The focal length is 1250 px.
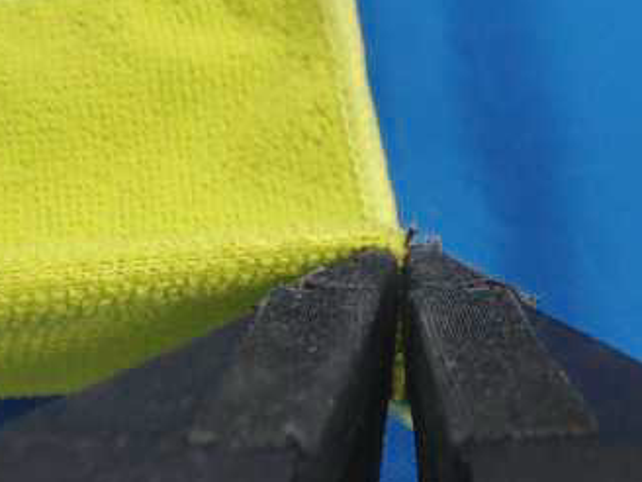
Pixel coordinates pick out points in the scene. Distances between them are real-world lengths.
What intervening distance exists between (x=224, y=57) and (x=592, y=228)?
0.183ft

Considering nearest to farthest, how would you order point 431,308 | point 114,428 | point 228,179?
point 114,428 < point 431,308 < point 228,179

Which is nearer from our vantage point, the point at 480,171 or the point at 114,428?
the point at 114,428

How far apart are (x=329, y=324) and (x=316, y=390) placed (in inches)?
0.77

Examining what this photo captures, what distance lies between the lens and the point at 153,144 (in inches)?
6.70

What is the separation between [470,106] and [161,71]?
0.04 m

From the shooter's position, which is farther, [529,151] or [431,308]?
[529,151]

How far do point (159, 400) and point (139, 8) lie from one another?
96mm

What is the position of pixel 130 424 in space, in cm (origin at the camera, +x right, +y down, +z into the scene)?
(-1.3, 1.2, 8.3)

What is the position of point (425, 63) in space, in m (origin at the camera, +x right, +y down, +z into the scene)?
(0.015, -0.026, 0.181)

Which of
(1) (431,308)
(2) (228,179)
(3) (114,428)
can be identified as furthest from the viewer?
(2) (228,179)

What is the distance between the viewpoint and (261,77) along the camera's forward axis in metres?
0.17

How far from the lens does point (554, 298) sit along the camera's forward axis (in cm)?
16.7

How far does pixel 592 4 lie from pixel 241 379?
10.9 cm

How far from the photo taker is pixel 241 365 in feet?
0.32

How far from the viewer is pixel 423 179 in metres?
0.17

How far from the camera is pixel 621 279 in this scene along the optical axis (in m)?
0.17

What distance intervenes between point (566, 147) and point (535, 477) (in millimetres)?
106

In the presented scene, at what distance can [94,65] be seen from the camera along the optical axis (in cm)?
17.2

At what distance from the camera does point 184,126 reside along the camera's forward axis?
0.17 m

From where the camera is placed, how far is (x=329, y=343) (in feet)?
0.35

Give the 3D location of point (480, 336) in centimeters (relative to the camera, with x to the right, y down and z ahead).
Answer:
(1.4, 0.8, 10.7)

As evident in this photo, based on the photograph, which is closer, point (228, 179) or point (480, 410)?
point (480, 410)
